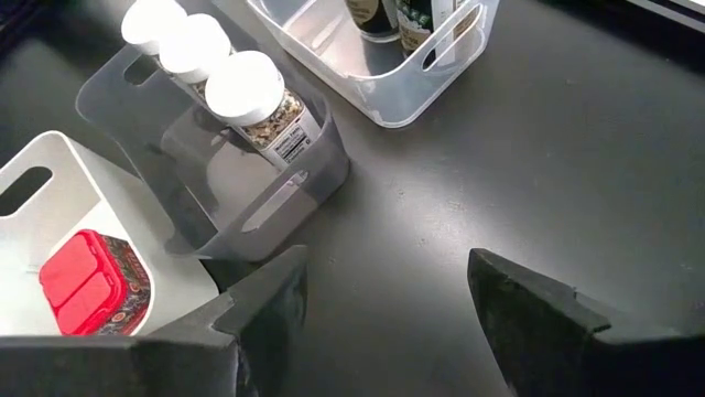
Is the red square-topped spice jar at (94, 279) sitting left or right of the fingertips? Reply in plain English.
To bring the tool in line with the red square-topped spice jar at (94, 279), nudge it left.

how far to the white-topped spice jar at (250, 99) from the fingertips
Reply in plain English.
The gap from the gripper tips to the white-topped spice jar at (250, 99) is around 14.0 centimetres.

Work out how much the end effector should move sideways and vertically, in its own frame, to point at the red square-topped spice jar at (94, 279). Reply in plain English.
The sideways and vertical offset from the gripper's axis to the red square-topped spice jar at (94, 279) is 17.8 centimetres to the left and 7.1 centimetres down.

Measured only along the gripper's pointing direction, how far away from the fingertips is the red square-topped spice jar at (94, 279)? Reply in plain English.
In the pointing direction, the distance still to close between the jaws and the red square-topped spice jar at (94, 279) is 10.1 centimetres.

